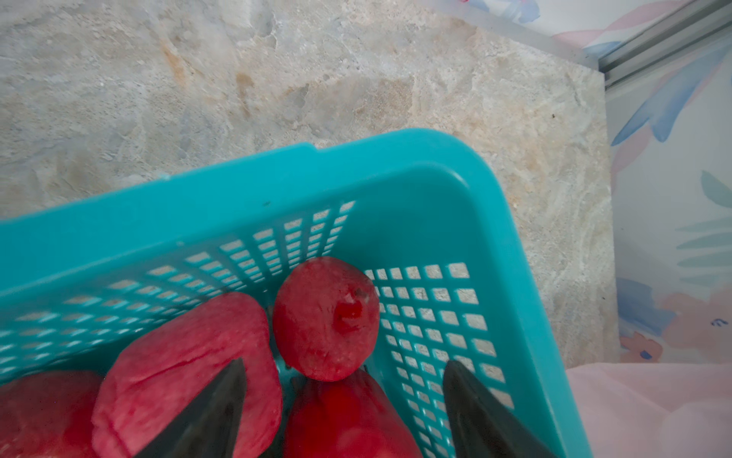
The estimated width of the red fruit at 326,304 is 5.4 cm.
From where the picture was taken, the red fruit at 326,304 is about 12.6 cm away.
